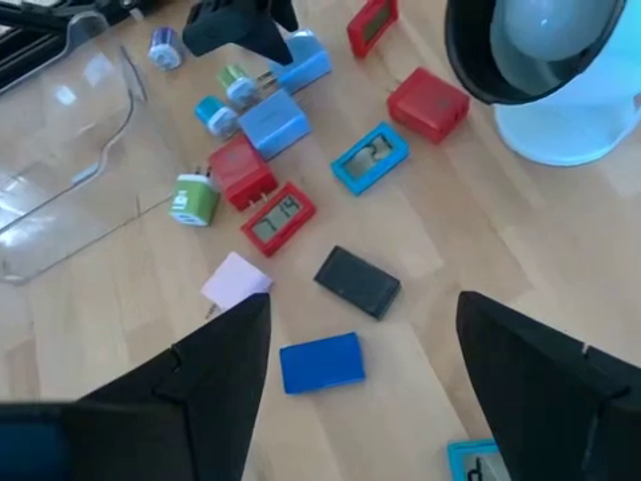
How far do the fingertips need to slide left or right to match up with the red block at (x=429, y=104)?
0.076 meters to the right

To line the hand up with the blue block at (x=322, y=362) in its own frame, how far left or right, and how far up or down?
0.015 meters to the left, 0.147 meters down

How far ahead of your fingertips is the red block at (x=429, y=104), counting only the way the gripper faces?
0.293 meters

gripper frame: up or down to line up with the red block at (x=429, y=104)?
up

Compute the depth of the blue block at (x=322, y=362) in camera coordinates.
0.328 meters

